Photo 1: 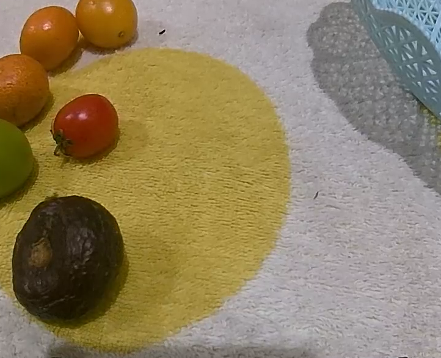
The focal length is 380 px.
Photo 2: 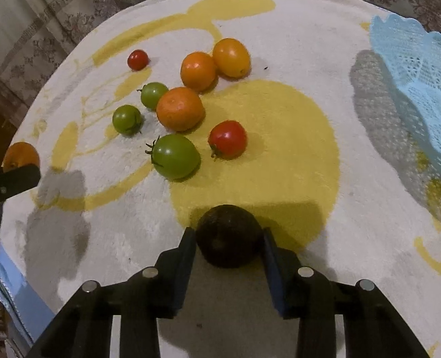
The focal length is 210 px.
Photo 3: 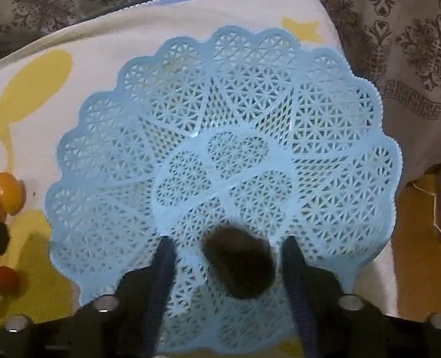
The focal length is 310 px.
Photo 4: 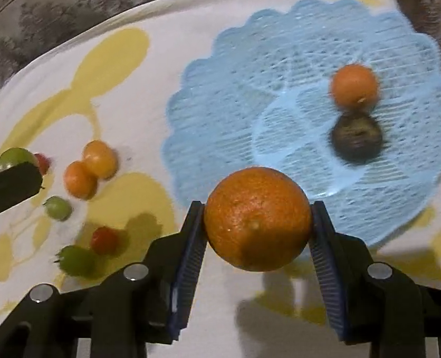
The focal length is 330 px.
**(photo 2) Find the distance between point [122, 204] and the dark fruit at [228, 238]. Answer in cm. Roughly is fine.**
11

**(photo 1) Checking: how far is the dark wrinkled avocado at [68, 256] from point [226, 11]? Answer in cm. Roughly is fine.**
20

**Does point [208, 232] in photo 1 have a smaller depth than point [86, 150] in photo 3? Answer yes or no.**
yes

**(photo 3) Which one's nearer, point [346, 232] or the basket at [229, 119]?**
point [346, 232]

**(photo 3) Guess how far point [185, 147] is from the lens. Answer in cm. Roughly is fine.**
24

